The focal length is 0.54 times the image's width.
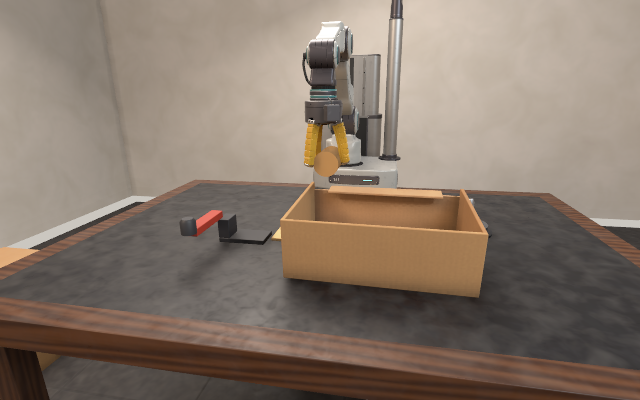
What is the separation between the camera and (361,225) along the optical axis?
26.08 inches

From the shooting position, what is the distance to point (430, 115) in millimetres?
3204

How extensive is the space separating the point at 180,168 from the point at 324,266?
11.462 ft

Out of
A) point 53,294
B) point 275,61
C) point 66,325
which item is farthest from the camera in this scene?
point 275,61

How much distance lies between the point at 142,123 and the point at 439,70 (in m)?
3.003

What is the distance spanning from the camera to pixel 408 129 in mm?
3274

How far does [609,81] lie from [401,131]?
65.91 inches

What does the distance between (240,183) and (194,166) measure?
2.504 m

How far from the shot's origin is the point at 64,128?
10.327ft

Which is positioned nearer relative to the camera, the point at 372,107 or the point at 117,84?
the point at 372,107

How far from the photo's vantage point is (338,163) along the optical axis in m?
0.830

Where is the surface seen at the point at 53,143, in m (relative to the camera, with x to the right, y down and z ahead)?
(-2.286, -0.485, 3.050)

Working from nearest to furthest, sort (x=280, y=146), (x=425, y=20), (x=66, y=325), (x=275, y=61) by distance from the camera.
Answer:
1. (x=66, y=325)
2. (x=425, y=20)
3. (x=275, y=61)
4. (x=280, y=146)

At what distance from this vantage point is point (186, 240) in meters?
0.930

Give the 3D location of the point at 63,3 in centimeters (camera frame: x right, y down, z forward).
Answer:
(-222.4, -170.4, 308.3)

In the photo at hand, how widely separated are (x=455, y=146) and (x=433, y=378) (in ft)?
10.005

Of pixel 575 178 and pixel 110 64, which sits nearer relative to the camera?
pixel 575 178

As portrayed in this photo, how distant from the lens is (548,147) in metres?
3.101

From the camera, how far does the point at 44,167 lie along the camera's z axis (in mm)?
2980

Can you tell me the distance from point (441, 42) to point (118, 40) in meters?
3.092

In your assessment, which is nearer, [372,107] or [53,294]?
[53,294]

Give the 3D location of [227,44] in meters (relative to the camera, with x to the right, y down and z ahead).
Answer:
(-0.873, -1.467, 3.355)

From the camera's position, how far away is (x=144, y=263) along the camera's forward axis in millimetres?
806
